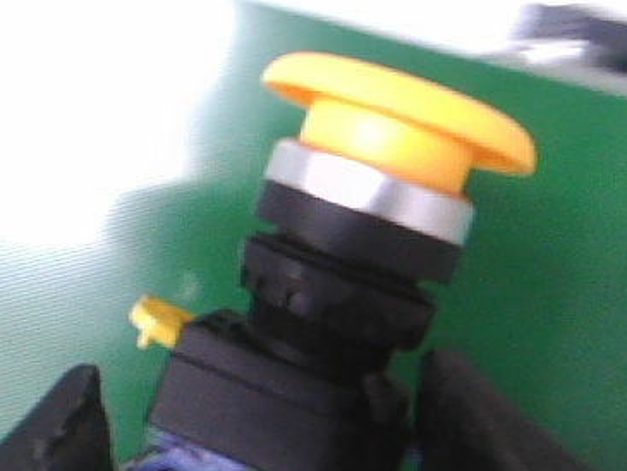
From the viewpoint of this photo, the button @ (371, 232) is 10.5 cm away.
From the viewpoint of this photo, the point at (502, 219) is 21.1 cm away.
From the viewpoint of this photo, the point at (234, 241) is 20.2 cm away.
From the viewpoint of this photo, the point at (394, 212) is 10.4 cm away.
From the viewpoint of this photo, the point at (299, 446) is 10.3 cm away.
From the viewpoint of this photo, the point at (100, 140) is 19.5 cm away.
